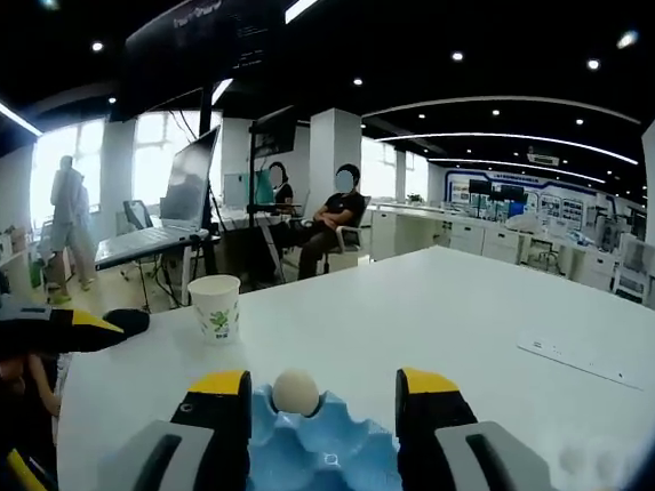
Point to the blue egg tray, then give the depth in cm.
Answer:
[319, 468], 10.3 cm

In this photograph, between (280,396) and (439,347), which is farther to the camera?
(439,347)

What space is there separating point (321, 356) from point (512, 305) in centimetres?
43.2

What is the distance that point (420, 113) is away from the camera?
449.9cm

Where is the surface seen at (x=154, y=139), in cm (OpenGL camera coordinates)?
(-318.9, 204.5, -335.2)

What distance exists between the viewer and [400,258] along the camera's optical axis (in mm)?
783

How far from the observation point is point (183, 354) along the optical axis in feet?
0.847

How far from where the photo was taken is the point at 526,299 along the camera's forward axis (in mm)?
424

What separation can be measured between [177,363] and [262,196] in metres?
1.518

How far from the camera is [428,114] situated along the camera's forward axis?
4.474m

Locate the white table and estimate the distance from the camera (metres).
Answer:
[456,320], 0.374 metres

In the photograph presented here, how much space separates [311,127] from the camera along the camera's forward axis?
4.584m

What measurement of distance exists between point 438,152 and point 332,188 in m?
3.924

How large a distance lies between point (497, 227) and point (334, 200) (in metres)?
1.763

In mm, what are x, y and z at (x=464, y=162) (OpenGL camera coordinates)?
(4049, 2511, -6050)

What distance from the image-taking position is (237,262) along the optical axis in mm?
2235

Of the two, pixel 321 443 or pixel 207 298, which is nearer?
pixel 321 443

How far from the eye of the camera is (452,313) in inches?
15.70

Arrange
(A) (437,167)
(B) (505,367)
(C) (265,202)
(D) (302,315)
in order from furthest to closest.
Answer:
1. (A) (437,167)
2. (C) (265,202)
3. (D) (302,315)
4. (B) (505,367)
